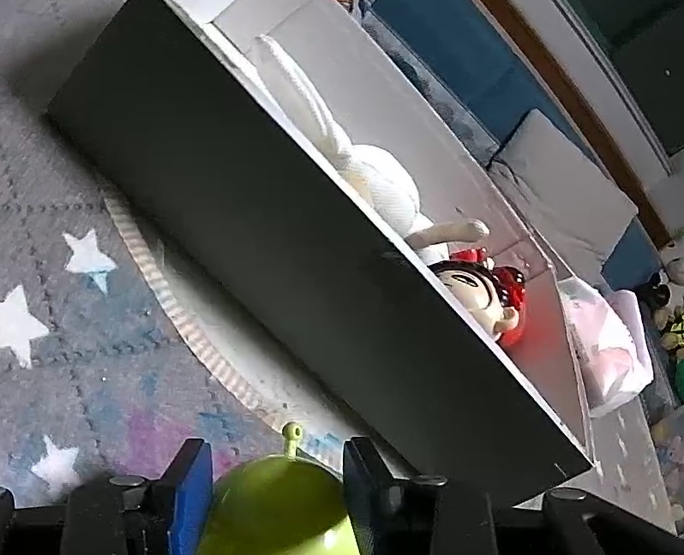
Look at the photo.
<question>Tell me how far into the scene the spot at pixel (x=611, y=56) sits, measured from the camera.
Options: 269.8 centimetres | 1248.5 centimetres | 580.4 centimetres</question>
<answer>269.8 centimetres</answer>
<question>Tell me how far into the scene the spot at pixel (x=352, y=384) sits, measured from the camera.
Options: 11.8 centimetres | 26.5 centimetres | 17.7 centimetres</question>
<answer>26.5 centimetres</answer>
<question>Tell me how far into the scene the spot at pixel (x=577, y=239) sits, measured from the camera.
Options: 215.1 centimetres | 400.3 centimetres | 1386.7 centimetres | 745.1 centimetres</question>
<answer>215.1 centimetres</answer>
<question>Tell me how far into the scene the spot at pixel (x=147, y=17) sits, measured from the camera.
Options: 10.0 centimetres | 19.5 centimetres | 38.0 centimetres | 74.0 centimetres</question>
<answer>19.5 centimetres</answer>
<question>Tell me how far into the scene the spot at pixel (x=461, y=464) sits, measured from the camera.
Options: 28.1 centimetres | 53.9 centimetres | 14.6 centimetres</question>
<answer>28.1 centimetres</answer>
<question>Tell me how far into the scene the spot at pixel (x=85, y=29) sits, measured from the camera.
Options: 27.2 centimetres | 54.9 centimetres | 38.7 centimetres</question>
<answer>27.2 centimetres</answer>
